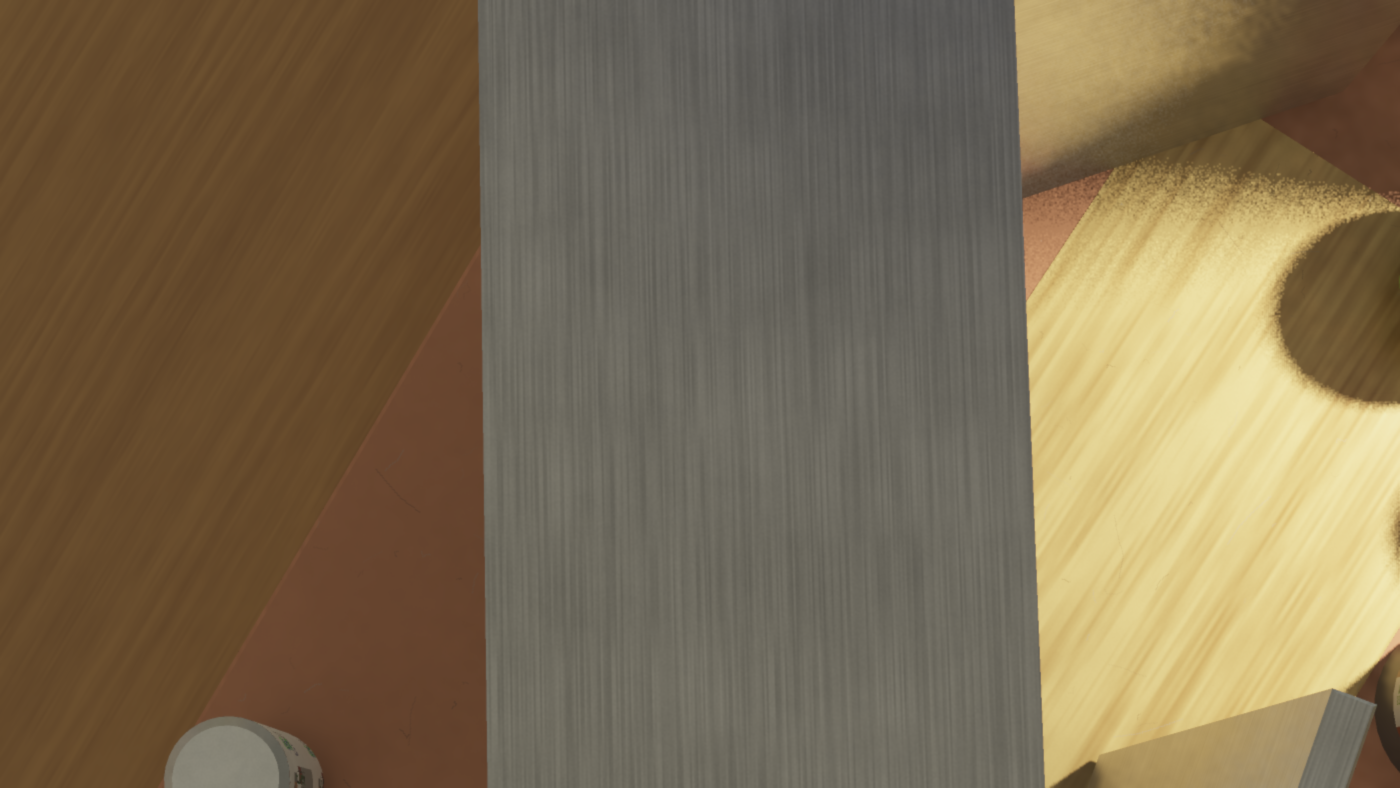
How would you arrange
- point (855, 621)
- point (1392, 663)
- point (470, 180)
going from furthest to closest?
point (470, 180)
point (1392, 663)
point (855, 621)

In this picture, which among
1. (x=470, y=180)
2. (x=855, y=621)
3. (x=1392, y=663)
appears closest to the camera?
(x=855, y=621)

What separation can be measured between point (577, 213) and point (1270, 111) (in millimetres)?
623

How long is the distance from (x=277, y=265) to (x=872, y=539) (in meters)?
1.25

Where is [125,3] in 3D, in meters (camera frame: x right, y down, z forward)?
(-0.397, -0.270, 2.154)

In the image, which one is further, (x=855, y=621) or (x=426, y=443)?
(x=426, y=443)

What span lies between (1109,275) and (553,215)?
589 millimetres

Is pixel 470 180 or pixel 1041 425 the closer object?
pixel 1041 425

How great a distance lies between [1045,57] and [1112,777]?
34.3 cm

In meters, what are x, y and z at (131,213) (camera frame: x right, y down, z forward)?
(-0.388, -0.123, 2.131)

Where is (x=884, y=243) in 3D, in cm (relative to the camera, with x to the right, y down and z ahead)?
(5.6, -4.5, 94.1)

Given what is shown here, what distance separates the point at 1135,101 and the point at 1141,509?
0.715 feet

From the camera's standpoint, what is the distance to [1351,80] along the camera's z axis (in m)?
1.47

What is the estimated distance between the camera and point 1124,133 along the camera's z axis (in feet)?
4.62

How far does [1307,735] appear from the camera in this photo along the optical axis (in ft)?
3.06

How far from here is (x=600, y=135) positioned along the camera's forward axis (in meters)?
0.94

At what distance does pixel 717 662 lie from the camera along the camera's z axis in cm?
92.1

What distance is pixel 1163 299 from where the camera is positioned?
1.48 meters

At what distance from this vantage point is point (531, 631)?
3.027 feet

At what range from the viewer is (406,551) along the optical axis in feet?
4.79

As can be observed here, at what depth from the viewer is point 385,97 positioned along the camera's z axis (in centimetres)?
214.5

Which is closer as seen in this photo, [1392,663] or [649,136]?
[649,136]

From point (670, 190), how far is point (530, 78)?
55 millimetres
